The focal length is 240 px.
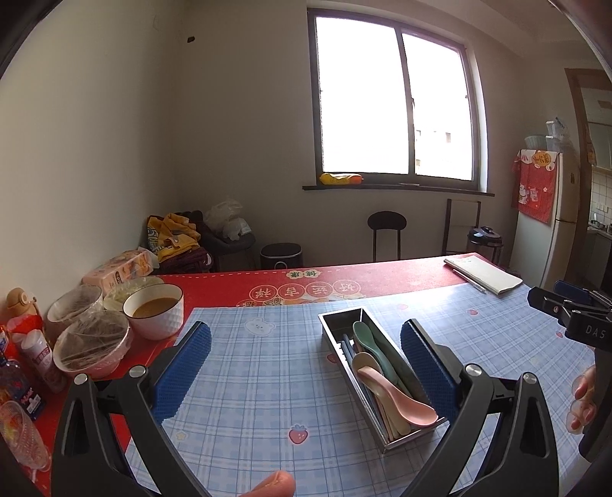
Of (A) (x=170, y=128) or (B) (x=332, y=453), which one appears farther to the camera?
(A) (x=170, y=128)

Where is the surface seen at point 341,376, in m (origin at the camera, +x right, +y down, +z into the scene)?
(0.060, 0.194, 0.334)

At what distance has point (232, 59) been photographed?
1.05m

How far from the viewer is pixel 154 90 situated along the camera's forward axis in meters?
0.83

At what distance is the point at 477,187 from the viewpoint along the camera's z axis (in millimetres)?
1533

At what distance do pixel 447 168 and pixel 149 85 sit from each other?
207.3 centimetres

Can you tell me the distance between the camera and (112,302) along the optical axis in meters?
0.48

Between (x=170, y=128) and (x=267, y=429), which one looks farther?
(x=170, y=128)

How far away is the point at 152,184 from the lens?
97.2 centimetres

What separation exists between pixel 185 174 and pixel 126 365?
123.6cm

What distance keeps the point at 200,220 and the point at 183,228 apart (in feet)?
0.56

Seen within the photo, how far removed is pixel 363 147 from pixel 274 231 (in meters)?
0.82

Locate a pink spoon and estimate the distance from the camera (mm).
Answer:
(402, 401), 240 mm

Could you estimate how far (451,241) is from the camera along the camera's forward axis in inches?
60.63

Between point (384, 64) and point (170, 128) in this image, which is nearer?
point (170, 128)

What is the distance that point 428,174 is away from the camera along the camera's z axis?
4.996ft

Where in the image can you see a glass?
(19, 432)

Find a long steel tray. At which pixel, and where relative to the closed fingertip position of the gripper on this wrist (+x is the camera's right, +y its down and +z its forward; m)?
(339,314), offset (0.068, 0.082, 0.309)

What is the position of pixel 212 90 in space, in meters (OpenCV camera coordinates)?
(-0.566, -1.006, 1.112)

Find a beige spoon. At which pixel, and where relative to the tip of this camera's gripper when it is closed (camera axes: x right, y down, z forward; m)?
(365,361), offset (0.093, 0.127, 0.190)

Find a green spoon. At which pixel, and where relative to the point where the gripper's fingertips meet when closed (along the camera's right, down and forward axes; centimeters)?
(365, 338), offset (11.1, 11.7, 26.5)

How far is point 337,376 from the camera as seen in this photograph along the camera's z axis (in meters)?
0.34
